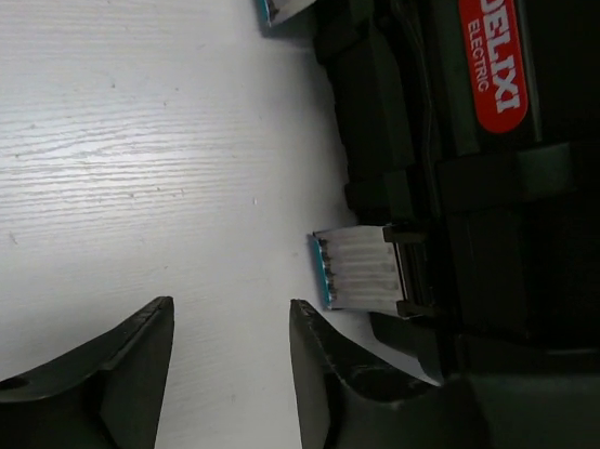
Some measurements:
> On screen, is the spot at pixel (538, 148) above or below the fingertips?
The spot at pixel (538, 148) appears above the fingertips in the 2D image.
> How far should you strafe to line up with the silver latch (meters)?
From here, 0.089 m to the right.
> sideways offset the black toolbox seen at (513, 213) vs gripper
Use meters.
Roughly 0.140 m to the right for the black toolbox.
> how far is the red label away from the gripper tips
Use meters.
About 0.179 m from the red label.
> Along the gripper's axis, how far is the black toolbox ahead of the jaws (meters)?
0.072 m more.
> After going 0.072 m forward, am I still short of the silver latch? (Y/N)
Y
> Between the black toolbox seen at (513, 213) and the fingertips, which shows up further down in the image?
In the image, the fingertips appear further down.
